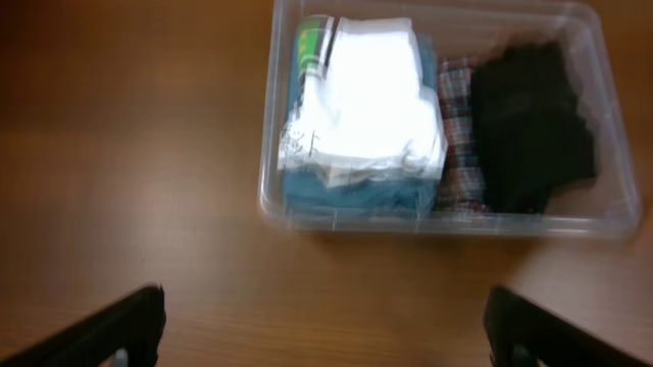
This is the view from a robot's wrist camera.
| forward gap from the gripper tips along the tool axis to the black garment at (x=534, y=138) | 257 millimeters |
| end effector advance needed to reach the container at (x=595, y=210) | 247 millimeters |
| required lateral move for the container at (x=595, y=210) | right |
| lateral gap from the jaws to the black garment at (x=534, y=138) | right by 213 millimeters |
